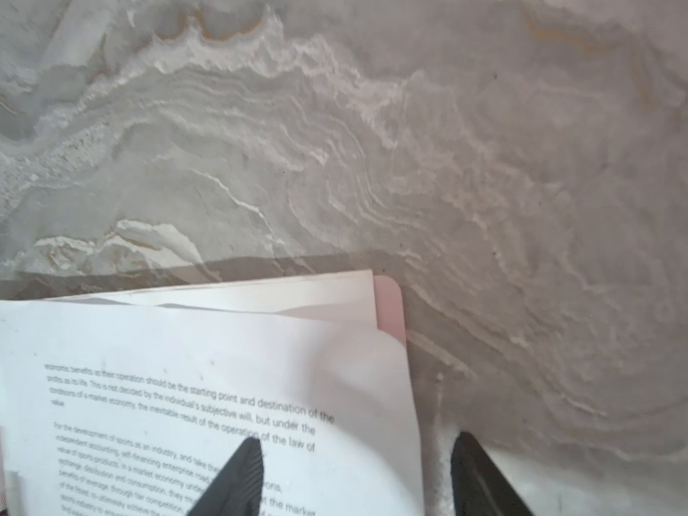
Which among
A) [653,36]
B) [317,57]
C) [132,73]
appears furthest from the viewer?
[132,73]

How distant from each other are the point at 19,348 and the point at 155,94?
0.131 m

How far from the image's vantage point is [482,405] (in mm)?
100

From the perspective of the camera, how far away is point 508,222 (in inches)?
3.75

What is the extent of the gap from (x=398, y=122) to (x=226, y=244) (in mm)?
74

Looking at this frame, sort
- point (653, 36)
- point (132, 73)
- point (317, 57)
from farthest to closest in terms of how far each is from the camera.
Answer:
point (132, 73)
point (317, 57)
point (653, 36)

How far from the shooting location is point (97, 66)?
0.146 m

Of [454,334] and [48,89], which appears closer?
[454,334]

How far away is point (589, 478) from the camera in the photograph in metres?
0.092

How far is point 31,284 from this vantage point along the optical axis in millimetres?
170

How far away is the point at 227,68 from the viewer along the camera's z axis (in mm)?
124

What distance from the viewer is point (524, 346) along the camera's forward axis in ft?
0.313

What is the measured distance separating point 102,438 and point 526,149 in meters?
0.198

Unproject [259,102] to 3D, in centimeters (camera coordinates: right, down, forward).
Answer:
(-3.0, -5.1, 12.0)

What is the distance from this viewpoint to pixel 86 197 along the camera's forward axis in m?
0.153

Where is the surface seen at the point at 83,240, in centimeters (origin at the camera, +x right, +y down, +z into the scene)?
(-11.7, -0.8, 15.5)

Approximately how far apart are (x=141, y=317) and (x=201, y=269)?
0.101 feet

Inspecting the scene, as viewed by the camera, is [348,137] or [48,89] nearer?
[348,137]

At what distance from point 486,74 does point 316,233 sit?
0.222 ft

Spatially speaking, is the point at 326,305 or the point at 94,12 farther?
the point at 94,12

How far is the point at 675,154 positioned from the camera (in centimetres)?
8.2

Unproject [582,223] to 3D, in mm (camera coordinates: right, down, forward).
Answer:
(64, -9, 89)

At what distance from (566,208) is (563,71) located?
3.4cm
